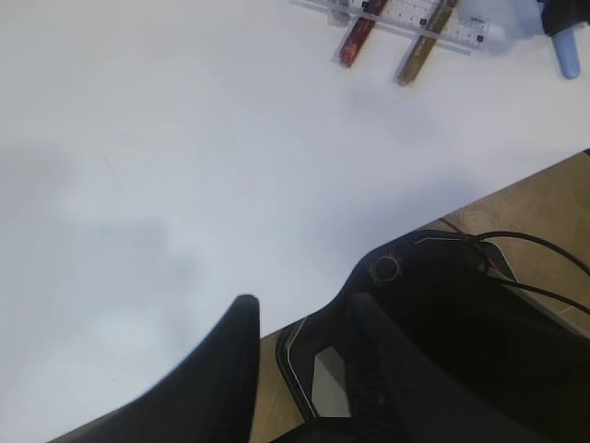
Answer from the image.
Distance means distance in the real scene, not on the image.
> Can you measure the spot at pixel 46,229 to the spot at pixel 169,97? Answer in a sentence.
They're about 13.9 cm apart.
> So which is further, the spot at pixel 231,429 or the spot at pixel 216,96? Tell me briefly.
the spot at pixel 216,96
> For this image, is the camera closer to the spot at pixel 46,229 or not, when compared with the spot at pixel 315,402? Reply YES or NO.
YES.
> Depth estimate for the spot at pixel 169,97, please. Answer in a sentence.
That's 36.8 cm.
